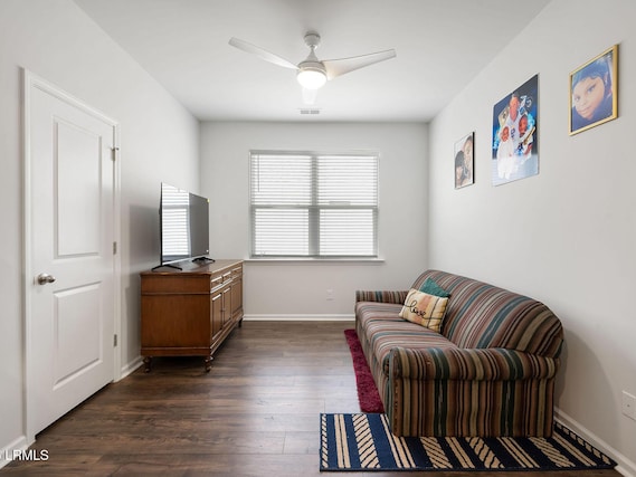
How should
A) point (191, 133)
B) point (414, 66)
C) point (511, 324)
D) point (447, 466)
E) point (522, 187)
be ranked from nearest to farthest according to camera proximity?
1. point (447, 466)
2. point (511, 324)
3. point (522, 187)
4. point (414, 66)
5. point (191, 133)

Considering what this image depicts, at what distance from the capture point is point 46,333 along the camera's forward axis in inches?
80.2

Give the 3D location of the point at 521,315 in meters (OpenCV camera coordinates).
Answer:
(1.24, 0.47, 2.08)

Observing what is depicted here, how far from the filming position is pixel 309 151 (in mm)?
4648

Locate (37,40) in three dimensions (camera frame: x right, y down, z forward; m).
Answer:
(-1.62, -1.14, 1.95)

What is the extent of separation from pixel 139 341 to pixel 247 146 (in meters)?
2.76

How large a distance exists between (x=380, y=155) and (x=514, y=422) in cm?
352

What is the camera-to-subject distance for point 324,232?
4731mm

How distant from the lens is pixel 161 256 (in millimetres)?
2998

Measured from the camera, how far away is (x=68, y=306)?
7.26 feet

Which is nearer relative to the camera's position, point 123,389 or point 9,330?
point 9,330

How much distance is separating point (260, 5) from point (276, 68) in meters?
0.88

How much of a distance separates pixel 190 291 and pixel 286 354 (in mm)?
1132

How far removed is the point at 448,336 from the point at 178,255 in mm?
2507

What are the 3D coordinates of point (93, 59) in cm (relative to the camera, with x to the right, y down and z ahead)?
(-162, -129, 244)

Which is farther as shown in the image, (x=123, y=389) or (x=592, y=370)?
(x=123, y=389)

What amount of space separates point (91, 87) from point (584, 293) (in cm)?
347

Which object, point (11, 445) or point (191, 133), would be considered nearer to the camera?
point (11, 445)

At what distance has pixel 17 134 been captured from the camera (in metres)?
1.81

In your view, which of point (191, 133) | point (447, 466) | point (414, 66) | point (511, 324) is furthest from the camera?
point (191, 133)

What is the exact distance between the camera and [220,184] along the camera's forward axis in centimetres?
466

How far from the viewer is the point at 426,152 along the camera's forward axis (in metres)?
4.71

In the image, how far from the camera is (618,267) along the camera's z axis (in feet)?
5.64
